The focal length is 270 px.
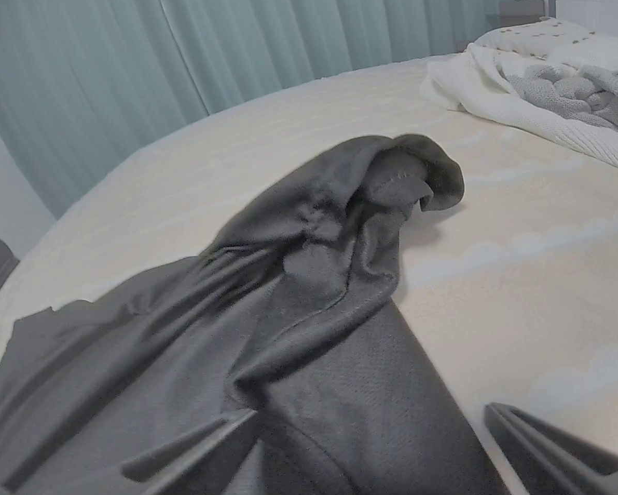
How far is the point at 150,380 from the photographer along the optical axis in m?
0.13

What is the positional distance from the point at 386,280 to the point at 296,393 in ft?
0.21

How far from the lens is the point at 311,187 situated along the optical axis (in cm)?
13.2

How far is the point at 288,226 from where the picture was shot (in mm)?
144

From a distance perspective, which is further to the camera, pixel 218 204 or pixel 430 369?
pixel 218 204

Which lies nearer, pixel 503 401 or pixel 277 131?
pixel 503 401

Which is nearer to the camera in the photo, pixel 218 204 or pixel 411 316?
pixel 411 316

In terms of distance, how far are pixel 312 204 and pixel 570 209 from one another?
16.5 centimetres

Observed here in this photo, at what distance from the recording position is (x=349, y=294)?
0.395ft

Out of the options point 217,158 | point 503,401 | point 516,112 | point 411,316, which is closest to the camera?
point 503,401

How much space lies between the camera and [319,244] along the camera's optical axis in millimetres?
139

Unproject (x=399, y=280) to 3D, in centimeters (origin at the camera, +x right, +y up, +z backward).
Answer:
(4.6, -1.7, -13.0)

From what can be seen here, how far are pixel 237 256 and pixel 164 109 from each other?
1643mm

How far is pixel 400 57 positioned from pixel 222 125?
101.5 centimetres

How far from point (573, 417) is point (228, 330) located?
15.8 centimetres

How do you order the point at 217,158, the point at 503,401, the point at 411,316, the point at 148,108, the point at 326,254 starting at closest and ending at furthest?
the point at 503,401 < the point at 411,316 < the point at 326,254 < the point at 217,158 < the point at 148,108

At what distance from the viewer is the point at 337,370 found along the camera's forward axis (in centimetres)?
10.0

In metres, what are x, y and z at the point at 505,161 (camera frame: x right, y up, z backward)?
(0.160, 0.077, -0.184)

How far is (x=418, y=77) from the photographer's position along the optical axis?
1.765 ft

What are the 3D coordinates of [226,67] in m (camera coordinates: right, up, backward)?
(-0.446, 0.907, -1.250)

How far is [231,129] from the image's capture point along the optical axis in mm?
613

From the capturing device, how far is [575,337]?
74 mm

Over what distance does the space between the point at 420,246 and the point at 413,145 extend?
2.21 inches
